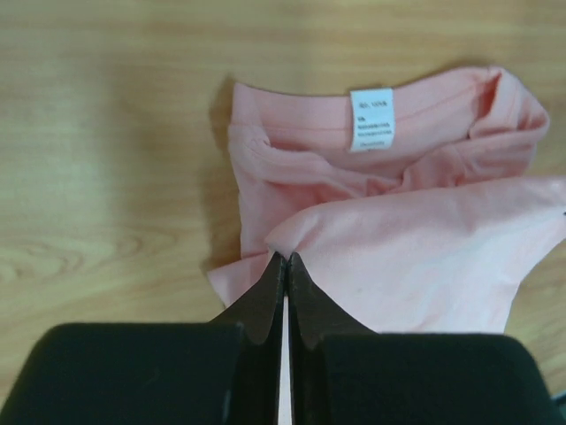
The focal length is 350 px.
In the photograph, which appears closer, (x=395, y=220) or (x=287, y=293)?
(x=287, y=293)

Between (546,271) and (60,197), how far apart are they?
42.9cm

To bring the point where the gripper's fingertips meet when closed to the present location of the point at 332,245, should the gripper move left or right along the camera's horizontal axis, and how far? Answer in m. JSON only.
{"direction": "right", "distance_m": 0.023}

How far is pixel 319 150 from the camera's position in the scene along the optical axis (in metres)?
0.20

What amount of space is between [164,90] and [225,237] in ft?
0.28

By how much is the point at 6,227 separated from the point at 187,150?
0.09 m

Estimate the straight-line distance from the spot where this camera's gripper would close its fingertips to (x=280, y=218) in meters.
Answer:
0.05

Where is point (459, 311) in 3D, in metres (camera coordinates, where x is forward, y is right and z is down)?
(0.261, 0.130, 0.073)

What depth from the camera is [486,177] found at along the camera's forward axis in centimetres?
23.8

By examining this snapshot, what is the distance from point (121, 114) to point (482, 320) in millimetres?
295

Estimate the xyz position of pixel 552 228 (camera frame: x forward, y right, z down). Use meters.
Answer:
(0.230, 0.178, 0.009)

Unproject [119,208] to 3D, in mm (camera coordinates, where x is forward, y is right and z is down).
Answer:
(171, -84, -3)

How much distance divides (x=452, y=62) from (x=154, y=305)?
0.752 feet

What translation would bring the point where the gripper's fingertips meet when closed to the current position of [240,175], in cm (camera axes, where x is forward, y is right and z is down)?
(3.2, -2.4, -4.1)

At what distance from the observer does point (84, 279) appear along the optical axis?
0.18 meters

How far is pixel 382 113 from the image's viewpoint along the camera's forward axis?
0.20 metres

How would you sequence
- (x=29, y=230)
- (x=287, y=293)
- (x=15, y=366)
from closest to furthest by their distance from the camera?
(x=287, y=293)
(x=29, y=230)
(x=15, y=366)

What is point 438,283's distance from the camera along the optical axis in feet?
0.77

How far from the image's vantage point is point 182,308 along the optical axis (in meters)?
0.21

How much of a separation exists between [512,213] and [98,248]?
0.23m

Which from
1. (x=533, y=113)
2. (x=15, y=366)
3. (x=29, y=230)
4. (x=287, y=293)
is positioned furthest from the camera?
(x=533, y=113)

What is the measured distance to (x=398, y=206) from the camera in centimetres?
18.4

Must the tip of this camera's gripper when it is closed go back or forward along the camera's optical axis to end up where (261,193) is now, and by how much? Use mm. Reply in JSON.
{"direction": "forward", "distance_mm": 38}

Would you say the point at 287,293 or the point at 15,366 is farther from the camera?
the point at 15,366

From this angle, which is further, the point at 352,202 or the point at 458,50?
the point at 458,50

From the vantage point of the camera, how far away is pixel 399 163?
0.22 metres

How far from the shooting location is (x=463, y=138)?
0.23 m
